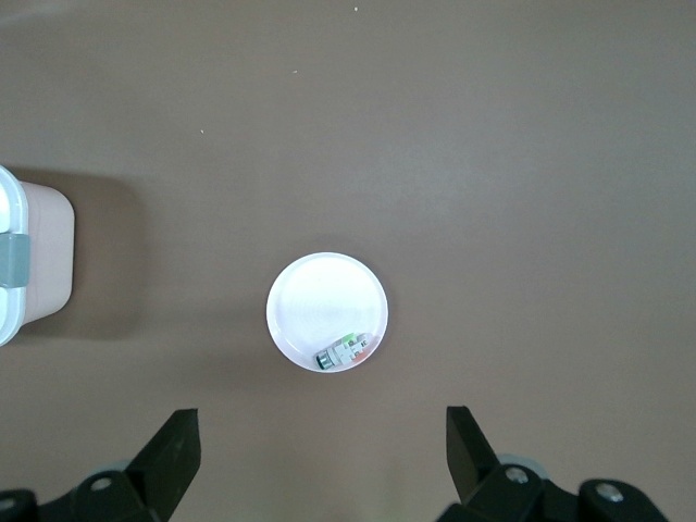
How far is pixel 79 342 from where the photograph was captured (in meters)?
0.667

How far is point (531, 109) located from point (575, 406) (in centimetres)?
46.9

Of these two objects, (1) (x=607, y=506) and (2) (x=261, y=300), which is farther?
(2) (x=261, y=300)

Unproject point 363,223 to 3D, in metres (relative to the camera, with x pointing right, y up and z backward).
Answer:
(0.020, 0.060, -0.648)

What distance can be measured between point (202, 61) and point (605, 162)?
0.631 meters

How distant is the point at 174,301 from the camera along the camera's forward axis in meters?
0.661

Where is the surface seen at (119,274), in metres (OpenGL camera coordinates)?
(-0.365, -0.019, -0.659)

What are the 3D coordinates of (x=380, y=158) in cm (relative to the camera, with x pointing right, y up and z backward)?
(4.5, 15.9, -64.0)

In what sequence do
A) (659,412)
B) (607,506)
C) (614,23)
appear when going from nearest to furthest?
(607,506)
(614,23)
(659,412)

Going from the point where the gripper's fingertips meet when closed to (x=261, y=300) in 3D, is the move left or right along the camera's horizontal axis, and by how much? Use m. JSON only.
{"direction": "left", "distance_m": 0.128}

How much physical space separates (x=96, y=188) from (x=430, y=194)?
1.696 feet

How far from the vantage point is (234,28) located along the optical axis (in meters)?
0.629

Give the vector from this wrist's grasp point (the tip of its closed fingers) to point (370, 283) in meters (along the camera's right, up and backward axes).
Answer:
(0.041, 0.028, -0.485)

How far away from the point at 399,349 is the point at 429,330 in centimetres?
5.5

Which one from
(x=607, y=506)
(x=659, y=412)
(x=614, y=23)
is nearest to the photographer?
(x=607, y=506)

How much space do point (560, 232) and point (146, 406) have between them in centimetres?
71.0

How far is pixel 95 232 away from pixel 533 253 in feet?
2.242

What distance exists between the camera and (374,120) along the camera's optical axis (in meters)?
0.636

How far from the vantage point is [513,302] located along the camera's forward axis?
2.143 ft

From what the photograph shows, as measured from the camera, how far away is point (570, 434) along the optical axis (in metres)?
0.667

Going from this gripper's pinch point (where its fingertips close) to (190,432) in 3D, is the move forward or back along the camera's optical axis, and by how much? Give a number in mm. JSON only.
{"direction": "back", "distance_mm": 22}

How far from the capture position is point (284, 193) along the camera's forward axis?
64.6 cm

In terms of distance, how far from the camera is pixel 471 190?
25.26 inches

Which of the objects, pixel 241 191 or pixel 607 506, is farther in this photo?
pixel 241 191

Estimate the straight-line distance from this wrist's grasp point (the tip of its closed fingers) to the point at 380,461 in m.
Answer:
0.576

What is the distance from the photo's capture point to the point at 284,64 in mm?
632

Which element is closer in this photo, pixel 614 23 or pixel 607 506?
pixel 607 506
